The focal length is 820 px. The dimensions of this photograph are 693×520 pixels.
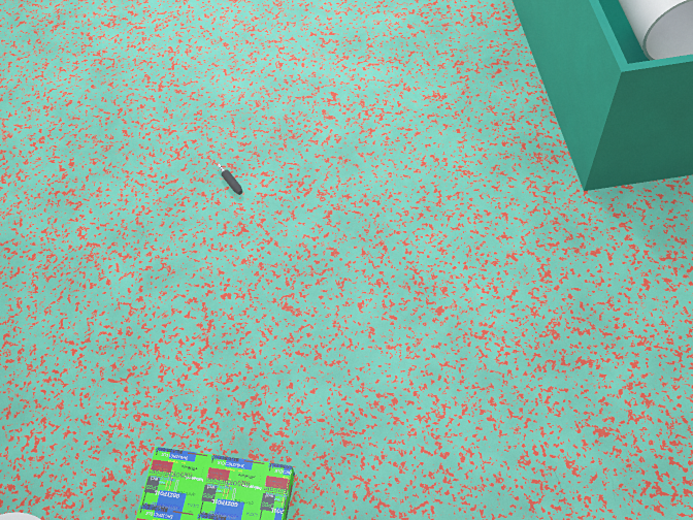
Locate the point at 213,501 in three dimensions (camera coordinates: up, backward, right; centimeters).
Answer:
(-20.4, -68.2, -11.2)

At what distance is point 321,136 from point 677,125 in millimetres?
364

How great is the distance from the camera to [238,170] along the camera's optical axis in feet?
2.944

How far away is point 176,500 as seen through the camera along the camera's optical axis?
0.684 m

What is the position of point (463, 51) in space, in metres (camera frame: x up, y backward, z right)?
(0.247, -0.974, 0.138)

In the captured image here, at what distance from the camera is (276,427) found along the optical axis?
73.7cm

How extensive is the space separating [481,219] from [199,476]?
0.379 m

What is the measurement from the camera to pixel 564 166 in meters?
0.875

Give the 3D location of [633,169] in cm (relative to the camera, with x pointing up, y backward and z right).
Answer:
(9.1, -83.7, 28.8)

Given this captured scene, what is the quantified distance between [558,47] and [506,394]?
37.4cm

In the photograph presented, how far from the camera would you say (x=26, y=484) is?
720mm

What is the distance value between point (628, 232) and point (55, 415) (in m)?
0.585

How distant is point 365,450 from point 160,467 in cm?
18.0

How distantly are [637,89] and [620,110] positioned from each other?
28 millimetres

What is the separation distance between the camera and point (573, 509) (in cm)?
68.6

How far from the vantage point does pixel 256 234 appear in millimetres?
850

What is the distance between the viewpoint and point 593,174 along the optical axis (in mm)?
835

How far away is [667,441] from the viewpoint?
2.340ft
